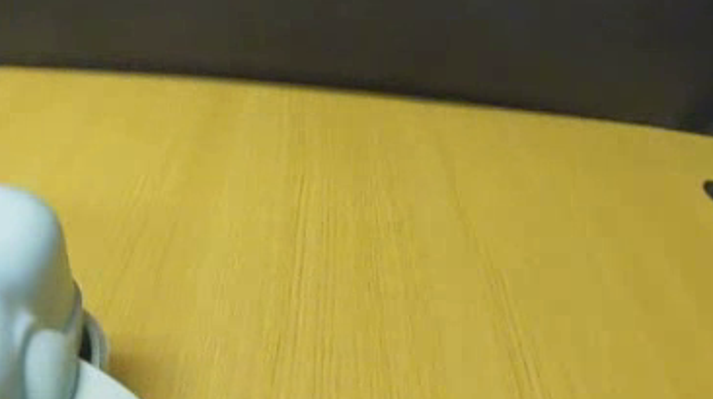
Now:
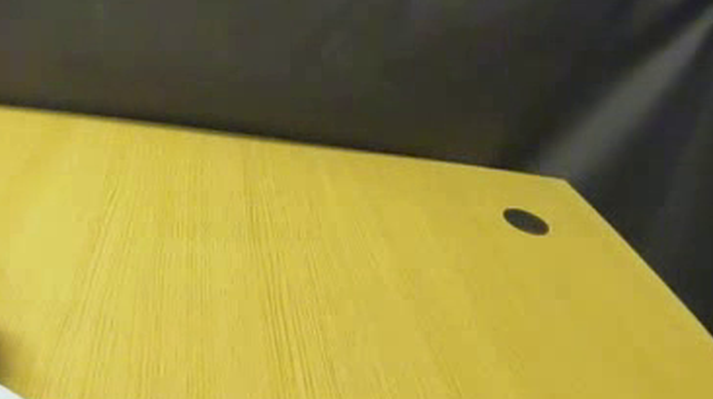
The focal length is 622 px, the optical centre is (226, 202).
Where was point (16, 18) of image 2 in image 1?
out of view
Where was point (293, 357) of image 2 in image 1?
[526, 379]
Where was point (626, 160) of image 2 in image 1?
out of view
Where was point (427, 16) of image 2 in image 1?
out of view
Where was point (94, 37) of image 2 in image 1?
out of view
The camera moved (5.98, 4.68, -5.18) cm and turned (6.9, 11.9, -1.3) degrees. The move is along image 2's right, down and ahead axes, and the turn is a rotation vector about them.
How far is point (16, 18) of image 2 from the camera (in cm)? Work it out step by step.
In image 1: out of view, so can't triangulate
Depth ≈ 61.5 cm
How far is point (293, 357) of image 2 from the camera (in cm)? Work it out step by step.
In image 1: (526, 379)
Lens distortion: too large to triangulate
Depth ≈ 37.9 cm
